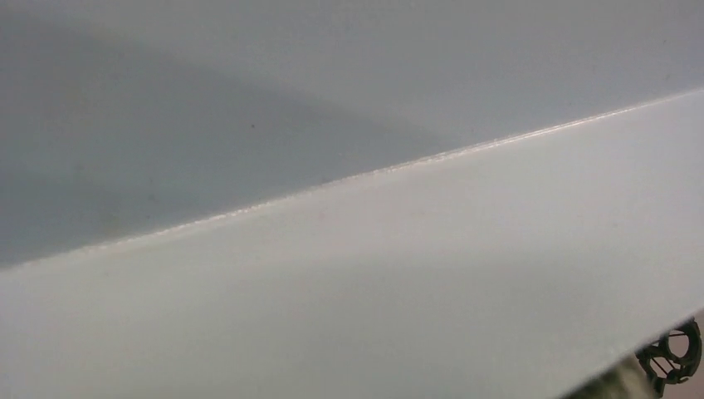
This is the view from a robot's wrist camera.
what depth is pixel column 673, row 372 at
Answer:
424 mm
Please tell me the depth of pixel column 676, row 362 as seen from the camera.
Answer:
425 mm
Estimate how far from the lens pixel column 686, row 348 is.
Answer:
429 mm
